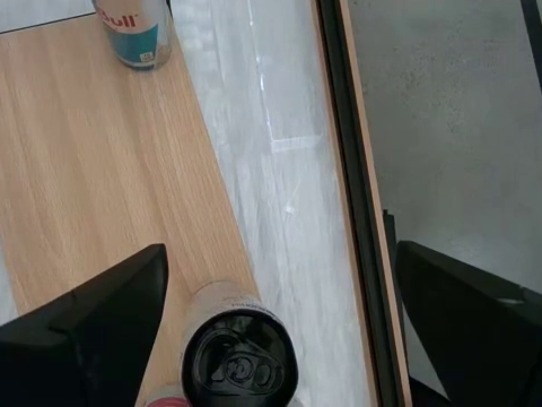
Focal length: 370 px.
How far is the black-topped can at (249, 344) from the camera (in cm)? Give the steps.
Physical size ≈ 4.8 cm
Endpoints: (185, 344), (291, 344)
Size in the image = 291 − 185 = 106 px
Distance = focal length × physical size ÷ size in the image = 370 × 4.8 ÷ 106 = 16.8 cm
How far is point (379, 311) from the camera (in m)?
0.368
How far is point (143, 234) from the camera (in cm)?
32.0
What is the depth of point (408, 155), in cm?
131.4
